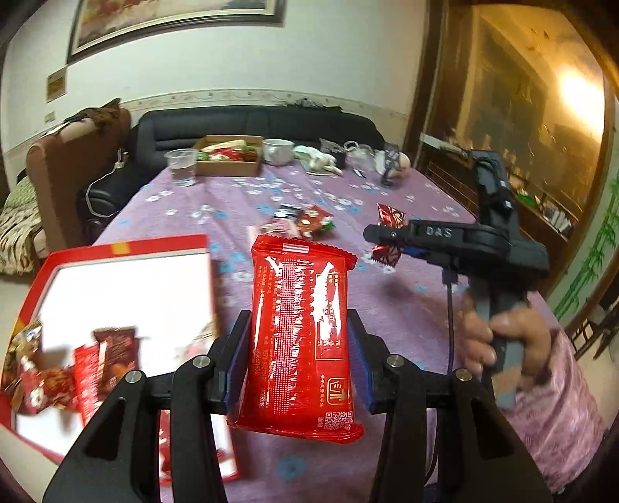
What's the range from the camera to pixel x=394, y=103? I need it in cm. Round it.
Approximately 164 cm
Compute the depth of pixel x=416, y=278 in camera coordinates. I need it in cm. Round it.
Approximately 33 cm
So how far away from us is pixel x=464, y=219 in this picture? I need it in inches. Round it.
Approximately 20 in
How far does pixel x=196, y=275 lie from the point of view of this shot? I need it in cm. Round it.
Approximately 26 cm
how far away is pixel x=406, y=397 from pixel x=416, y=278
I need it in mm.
Approximately 309 mm
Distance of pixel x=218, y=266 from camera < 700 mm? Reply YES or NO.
YES
